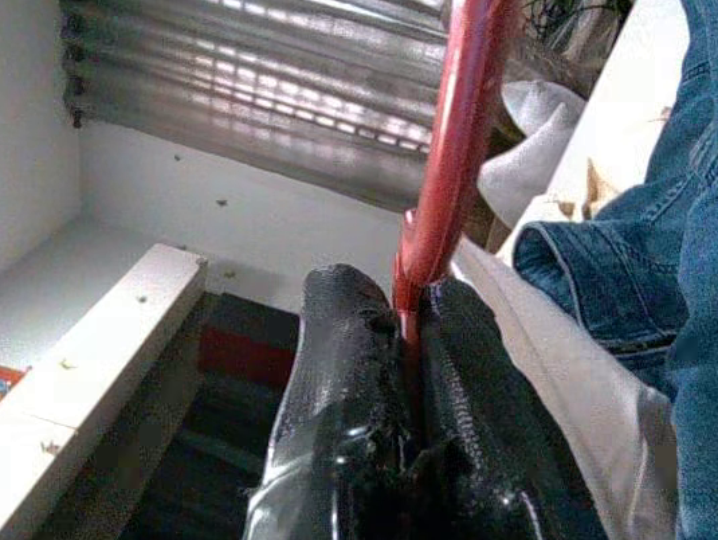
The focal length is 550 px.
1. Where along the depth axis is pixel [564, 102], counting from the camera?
1128 millimeters
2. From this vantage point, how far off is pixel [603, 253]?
306 millimeters
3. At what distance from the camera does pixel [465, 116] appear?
61 millimeters
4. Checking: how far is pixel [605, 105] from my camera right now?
553 millimeters
